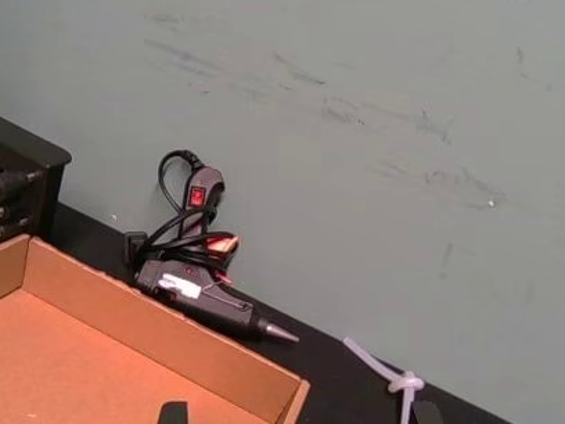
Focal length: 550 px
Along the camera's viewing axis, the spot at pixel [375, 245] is 399 mm out.
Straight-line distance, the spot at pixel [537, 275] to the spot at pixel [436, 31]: 176 mm.
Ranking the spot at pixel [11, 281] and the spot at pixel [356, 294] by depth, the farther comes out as the spot at pixel [356, 294].
